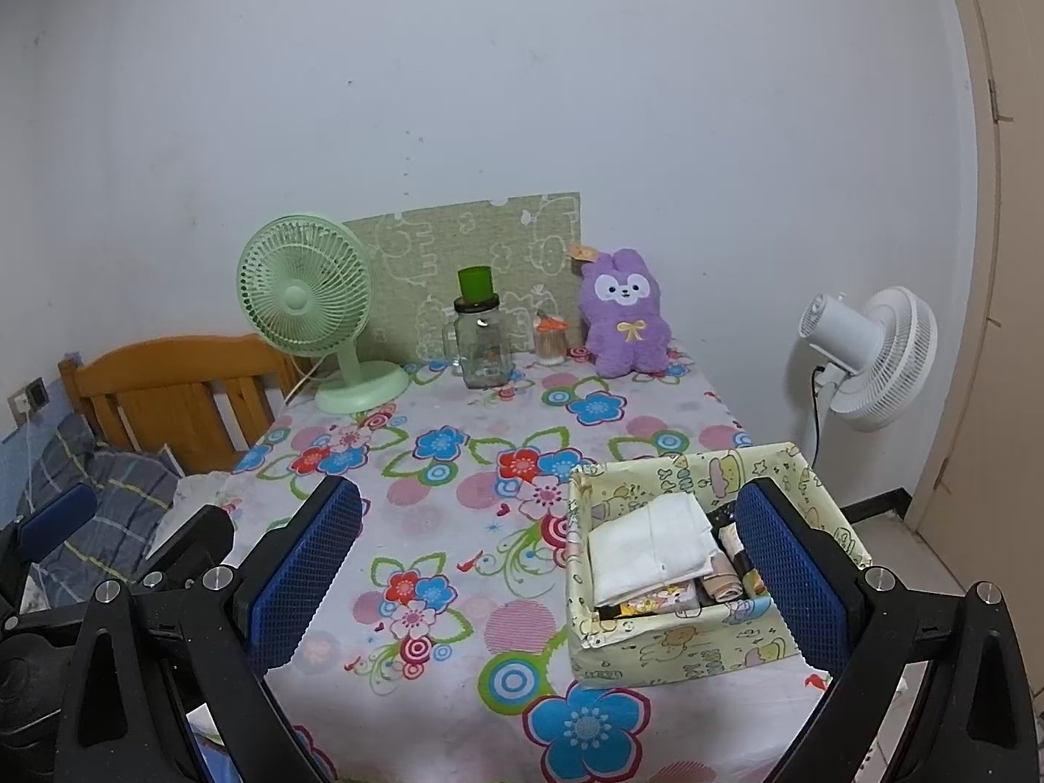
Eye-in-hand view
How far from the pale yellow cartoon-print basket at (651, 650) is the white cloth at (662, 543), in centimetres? Approximately 8.1 cm.
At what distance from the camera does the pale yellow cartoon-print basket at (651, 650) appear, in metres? It's roughly 0.222 m from the lens.
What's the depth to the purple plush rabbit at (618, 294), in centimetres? It's about 72.4 cm away.
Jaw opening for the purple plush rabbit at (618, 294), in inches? Best guess: 4.7 in.
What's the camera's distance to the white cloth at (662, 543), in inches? Estimated at 11.3 in.
